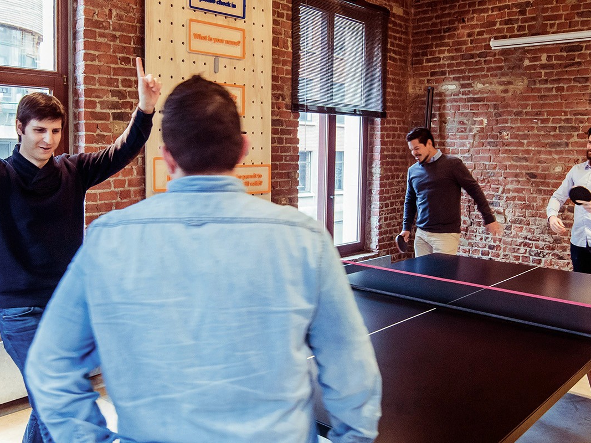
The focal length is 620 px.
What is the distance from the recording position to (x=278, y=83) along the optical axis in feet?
16.2

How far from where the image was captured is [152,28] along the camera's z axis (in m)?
3.88

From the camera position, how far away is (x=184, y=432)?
1.08 m

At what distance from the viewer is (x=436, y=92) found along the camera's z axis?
6187 millimetres

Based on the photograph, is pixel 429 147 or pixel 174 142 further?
pixel 429 147

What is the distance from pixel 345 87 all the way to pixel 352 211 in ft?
4.02

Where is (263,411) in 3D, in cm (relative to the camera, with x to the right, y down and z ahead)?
(-6, 33, 108)

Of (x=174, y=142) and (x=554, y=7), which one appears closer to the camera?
(x=174, y=142)

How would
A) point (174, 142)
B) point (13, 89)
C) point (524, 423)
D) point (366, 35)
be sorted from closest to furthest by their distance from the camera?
point (174, 142)
point (524, 423)
point (13, 89)
point (366, 35)

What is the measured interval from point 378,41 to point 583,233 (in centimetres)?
270

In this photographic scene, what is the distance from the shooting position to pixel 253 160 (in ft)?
15.2

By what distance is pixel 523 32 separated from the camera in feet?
18.3

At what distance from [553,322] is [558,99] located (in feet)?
11.4

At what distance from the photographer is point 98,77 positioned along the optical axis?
3680mm

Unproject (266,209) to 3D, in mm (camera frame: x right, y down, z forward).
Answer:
(-54, -22, 1132)

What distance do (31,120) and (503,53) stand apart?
462 centimetres

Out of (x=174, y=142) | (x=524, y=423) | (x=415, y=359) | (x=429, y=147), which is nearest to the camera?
(x=174, y=142)

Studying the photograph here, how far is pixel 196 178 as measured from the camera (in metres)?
1.13

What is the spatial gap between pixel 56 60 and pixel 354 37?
9.68 feet

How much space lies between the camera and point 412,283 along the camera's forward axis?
10.6 feet

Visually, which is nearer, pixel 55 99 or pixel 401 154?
pixel 55 99

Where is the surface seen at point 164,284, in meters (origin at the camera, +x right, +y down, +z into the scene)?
(-0.23, 0.11, 1.08)

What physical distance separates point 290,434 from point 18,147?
1.79m
